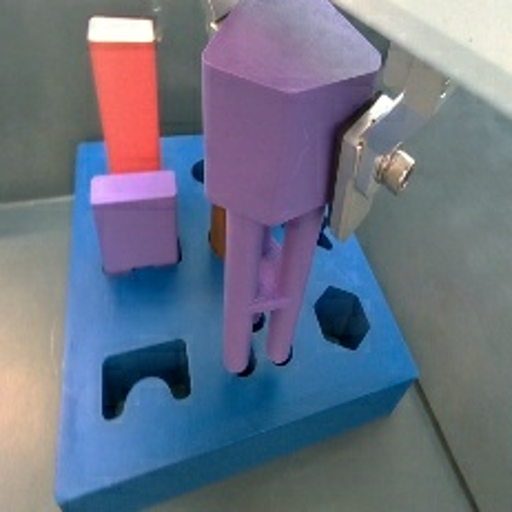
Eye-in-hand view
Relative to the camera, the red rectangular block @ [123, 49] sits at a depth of 229 millimetres.
